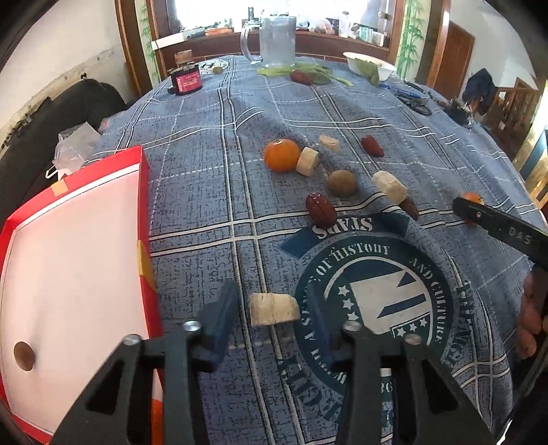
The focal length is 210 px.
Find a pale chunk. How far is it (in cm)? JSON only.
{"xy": [273, 309], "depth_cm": 10.2}
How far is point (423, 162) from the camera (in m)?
0.204
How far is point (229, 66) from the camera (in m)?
0.417
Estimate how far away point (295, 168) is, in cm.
18.2
